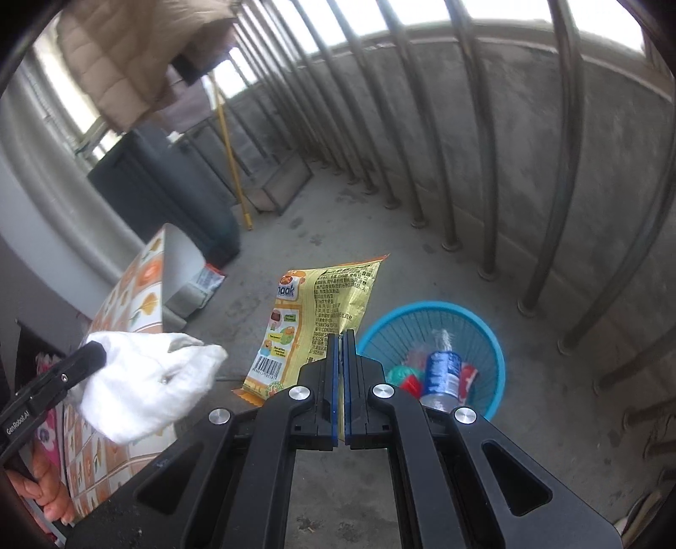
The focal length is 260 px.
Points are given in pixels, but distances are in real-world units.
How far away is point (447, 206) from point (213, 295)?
3.503 ft

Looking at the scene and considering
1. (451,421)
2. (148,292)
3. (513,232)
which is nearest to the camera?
(451,421)

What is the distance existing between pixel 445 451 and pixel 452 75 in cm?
65.2

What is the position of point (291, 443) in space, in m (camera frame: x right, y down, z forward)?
(-0.014, 0.048, 0.065)

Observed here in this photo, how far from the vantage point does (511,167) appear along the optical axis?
1.554 ft

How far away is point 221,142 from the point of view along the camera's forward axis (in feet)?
4.59

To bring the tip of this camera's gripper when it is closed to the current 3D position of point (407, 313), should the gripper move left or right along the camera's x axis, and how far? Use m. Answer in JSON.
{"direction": "right", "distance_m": 0.116}

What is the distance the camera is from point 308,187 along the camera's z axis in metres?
1.37

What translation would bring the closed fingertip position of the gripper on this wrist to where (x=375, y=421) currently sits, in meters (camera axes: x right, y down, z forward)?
(0.009, 0.005, -0.061)

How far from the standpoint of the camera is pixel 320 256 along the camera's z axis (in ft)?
3.29

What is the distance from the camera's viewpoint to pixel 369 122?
0.80 metres

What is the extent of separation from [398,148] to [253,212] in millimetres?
1041

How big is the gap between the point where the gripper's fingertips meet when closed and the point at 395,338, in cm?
34.3

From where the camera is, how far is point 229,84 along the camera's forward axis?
46.81 inches

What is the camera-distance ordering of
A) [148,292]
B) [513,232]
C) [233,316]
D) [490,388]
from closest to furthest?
[490,388], [148,292], [513,232], [233,316]

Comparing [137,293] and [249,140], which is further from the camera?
[249,140]

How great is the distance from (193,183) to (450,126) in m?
1.09

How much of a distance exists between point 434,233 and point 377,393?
836 mm

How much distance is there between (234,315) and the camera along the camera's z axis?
100.6 cm

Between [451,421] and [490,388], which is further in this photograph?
[490,388]

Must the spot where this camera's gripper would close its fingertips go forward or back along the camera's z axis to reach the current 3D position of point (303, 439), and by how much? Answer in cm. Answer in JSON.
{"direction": "back", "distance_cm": 6.4}

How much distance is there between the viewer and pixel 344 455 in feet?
1.77

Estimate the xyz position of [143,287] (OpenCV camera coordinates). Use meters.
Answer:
(-0.399, 0.015, 0.420)

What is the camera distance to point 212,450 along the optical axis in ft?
0.17

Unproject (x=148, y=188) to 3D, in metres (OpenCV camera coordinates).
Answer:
(-0.818, -0.393, 0.837)

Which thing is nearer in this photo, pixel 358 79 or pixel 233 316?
pixel 358 79

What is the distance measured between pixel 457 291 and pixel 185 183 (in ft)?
3.78
